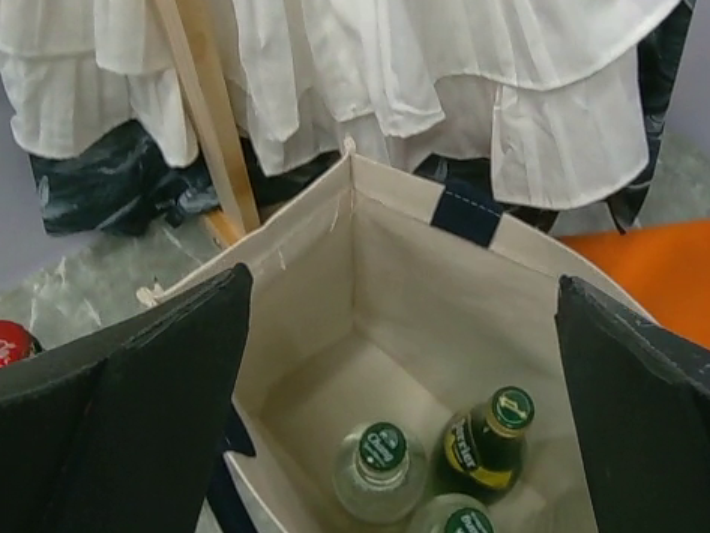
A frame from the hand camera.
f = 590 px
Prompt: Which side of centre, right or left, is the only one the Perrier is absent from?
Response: left

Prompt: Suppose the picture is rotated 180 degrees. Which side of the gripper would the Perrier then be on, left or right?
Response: left

